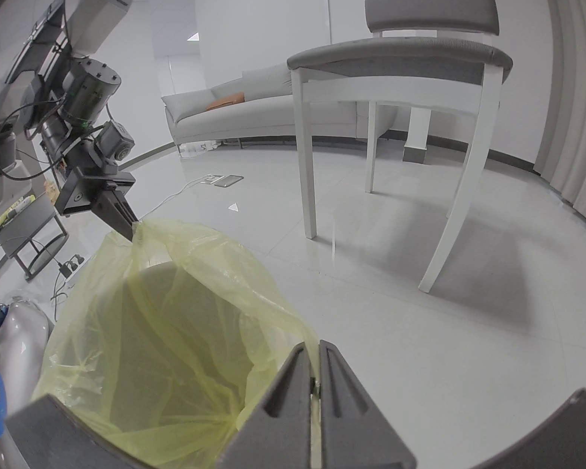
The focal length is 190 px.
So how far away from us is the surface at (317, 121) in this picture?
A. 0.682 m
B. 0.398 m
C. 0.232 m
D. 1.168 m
D. 1.168 m
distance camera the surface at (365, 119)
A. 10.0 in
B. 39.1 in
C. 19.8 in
B. 39.1 in
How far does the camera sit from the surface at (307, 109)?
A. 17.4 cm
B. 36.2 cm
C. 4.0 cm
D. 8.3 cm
B. 36.2 cm
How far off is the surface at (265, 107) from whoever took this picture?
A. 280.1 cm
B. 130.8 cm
B. 130.8 cm
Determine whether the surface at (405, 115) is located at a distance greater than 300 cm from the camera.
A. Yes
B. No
B. No
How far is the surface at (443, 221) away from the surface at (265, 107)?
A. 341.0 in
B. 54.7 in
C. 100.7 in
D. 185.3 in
B. 54.7 in
